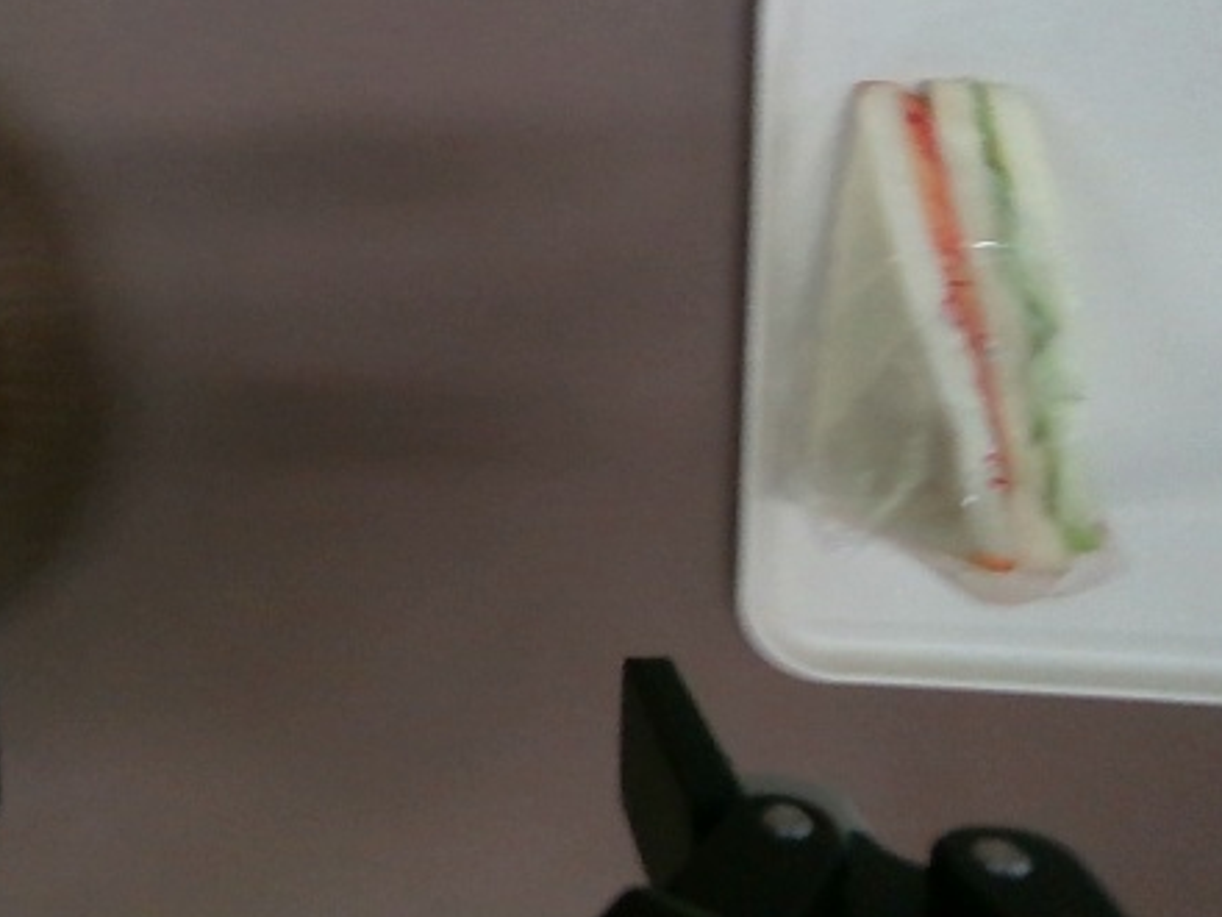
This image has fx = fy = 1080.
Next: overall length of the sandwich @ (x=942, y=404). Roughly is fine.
about 16 centimeters
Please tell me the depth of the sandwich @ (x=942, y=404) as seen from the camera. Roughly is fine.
about 34 centimeters
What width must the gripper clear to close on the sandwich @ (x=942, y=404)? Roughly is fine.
about 8 centimeters
